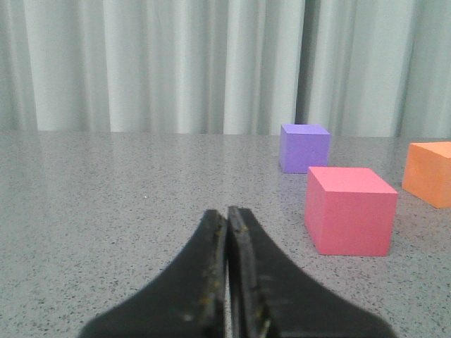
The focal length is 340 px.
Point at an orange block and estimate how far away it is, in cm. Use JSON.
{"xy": [428, 165], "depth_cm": 40.8}
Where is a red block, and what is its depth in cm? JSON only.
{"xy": [349, 202], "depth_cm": 28.5}
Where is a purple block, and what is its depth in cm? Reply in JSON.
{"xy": [304, 142], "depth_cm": 48.0}
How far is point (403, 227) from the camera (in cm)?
35.2
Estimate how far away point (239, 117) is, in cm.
69.9
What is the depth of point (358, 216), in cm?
28.9
